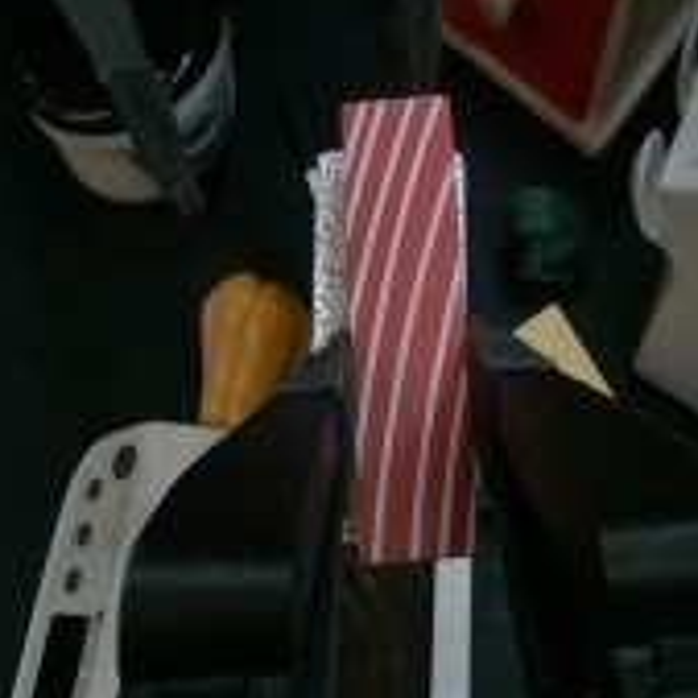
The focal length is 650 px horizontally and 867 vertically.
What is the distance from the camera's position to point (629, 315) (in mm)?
332

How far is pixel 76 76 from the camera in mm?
340

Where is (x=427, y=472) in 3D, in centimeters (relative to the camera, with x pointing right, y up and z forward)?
(1.6, -1.9, 13.4)

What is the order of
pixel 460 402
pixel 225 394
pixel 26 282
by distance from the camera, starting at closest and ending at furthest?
pixel 460 402 < pixel 225 394 < pixel 26 282

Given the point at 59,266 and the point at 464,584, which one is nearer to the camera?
the point at 464,584

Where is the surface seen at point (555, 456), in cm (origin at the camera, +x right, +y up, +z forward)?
(2.9, -1.1, 9.0)

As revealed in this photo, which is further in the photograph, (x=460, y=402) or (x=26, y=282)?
(x=26, y=282)

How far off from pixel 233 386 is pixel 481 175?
6.85 inches

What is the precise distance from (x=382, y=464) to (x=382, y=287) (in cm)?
2.7

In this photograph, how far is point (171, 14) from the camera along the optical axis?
34.7cm

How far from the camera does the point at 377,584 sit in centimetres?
27.4

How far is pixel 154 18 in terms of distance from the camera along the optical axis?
34.7cm

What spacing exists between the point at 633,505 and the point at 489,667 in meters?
0.210

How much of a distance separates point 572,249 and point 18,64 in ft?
1.015

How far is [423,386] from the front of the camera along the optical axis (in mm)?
135

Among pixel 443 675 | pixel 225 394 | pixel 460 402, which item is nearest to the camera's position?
pixel 460 402

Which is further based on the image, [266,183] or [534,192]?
[266,183]

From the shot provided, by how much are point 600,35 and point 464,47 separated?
10.2cm

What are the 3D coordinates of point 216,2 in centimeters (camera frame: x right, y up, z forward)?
(-7.4, 14.5, 35.3)

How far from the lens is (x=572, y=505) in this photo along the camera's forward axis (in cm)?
8.3

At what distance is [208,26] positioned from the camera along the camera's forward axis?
34.6 centimetres

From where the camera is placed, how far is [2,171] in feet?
1.351

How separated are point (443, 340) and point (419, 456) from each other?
19 millimetres
